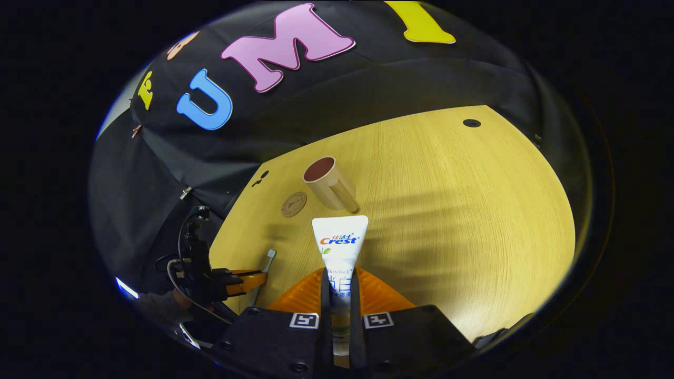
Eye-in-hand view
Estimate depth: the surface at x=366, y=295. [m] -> 0.091 m
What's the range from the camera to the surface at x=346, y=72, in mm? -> 367 mm
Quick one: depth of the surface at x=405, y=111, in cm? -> 46.7 cm
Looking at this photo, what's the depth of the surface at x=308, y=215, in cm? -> 39.0 cm
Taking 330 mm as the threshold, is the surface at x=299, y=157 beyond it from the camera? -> Yes
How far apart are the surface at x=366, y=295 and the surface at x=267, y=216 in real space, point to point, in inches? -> 18.0 in
